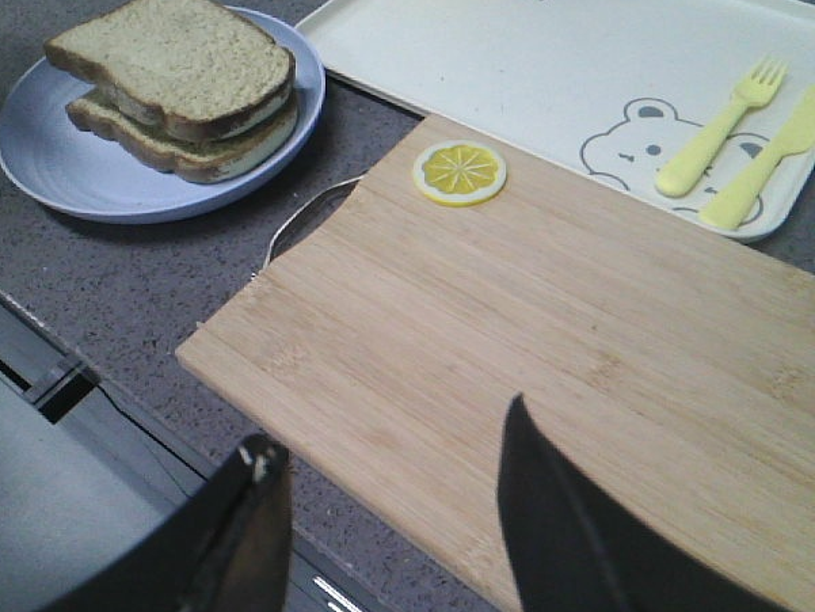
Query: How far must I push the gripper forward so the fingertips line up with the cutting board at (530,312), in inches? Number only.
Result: 9.1
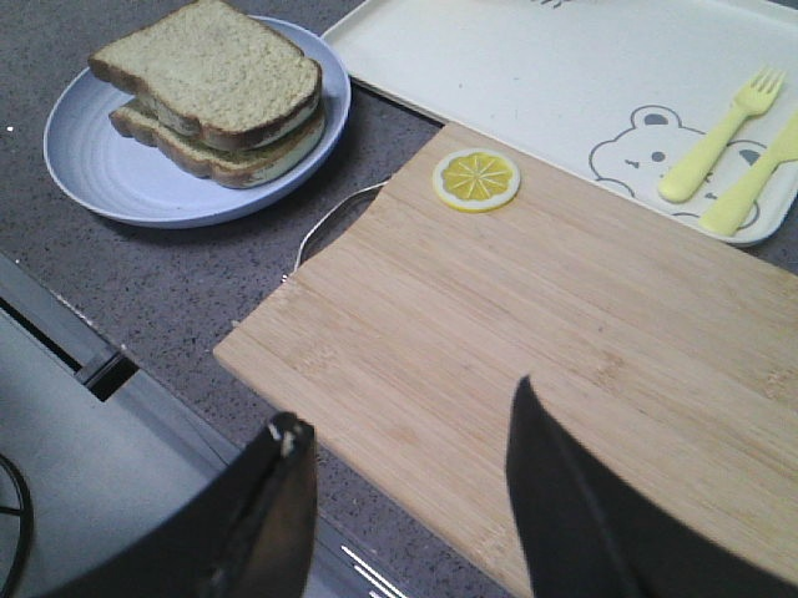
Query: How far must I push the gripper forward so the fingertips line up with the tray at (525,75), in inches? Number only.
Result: 16.9
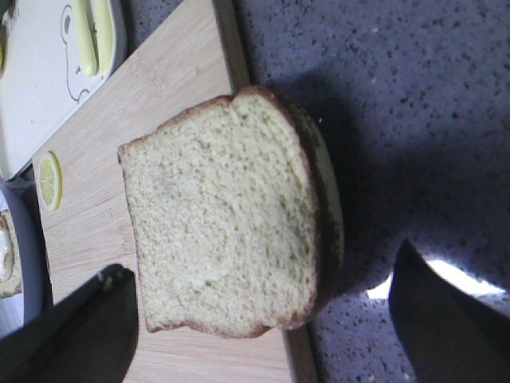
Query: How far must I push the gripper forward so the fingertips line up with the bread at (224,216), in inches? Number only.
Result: 2.6
